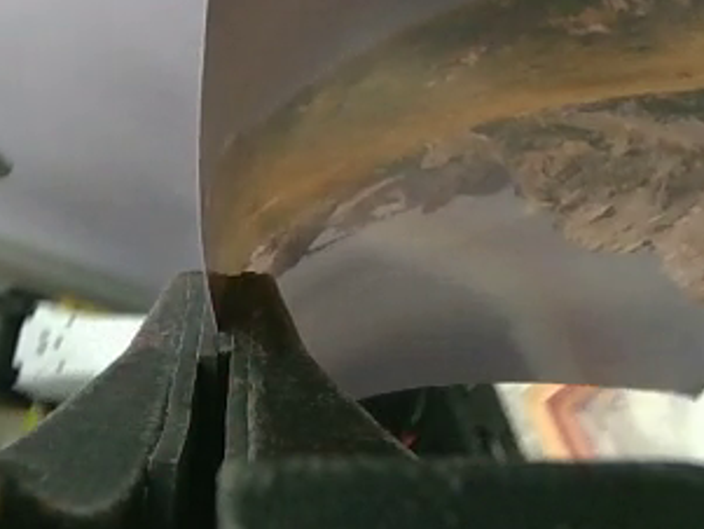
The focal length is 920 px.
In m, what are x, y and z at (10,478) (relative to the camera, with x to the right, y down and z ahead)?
(-0.013, 0.008, 0.036)

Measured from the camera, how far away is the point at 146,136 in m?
0.835

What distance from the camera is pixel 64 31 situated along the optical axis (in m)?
0.725

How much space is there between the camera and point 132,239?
36.63 inches

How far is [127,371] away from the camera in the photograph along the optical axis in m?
0.098

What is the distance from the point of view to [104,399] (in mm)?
90

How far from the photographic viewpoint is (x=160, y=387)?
9.3 centimetres

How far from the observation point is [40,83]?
0.756 m

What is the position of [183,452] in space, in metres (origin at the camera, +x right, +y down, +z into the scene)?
(-0.014, 0.015, 0.077)

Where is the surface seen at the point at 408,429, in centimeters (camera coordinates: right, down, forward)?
(3.9, 11.8, 69.0)

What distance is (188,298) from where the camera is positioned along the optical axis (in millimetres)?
123

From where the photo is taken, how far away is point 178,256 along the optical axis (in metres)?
0.964
